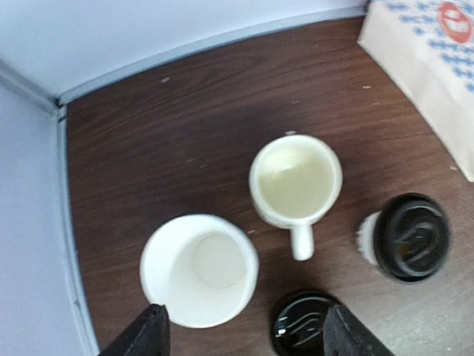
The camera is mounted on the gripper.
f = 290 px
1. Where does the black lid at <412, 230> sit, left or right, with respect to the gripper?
Right, as far as I can tell.
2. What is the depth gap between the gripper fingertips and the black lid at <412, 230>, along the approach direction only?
Approx. 12.7 centimetres.
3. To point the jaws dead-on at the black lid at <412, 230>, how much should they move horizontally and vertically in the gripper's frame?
Move the gripper 15.1 centimetres right and 5.9 centimetres down.
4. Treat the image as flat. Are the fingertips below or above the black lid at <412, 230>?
The fingertips appear below the black lid at <412, 230> in the image.
